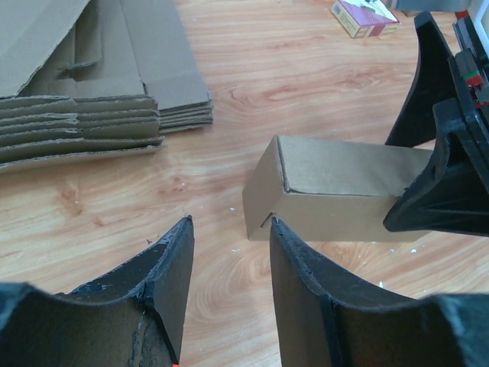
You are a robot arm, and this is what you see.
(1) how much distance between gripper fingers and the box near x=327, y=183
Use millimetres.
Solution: 107 mm
